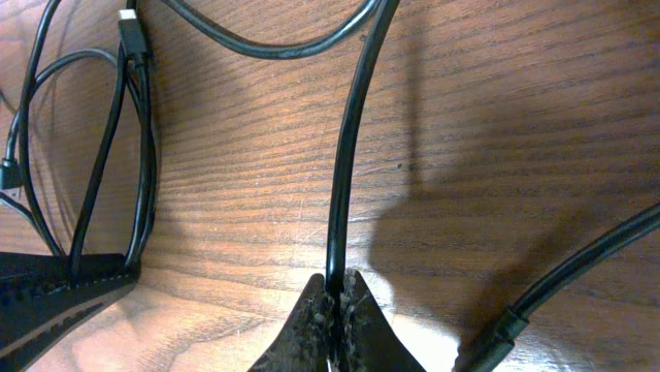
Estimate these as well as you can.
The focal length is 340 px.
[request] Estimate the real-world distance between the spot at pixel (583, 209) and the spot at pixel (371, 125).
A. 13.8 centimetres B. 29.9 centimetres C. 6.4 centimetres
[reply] C. 6.4 centimetres
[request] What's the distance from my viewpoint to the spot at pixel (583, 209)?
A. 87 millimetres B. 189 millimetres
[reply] A. 87 millimetres
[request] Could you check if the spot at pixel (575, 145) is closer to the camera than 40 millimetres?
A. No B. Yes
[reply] A. No
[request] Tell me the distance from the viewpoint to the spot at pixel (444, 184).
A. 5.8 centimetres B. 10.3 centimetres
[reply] B. 10.3 centimetres
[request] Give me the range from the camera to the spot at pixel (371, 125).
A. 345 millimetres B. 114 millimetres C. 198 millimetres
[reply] B. 114 millimetres
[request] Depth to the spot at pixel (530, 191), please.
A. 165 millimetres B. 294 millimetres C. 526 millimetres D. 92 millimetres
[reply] D. 92 millimetres
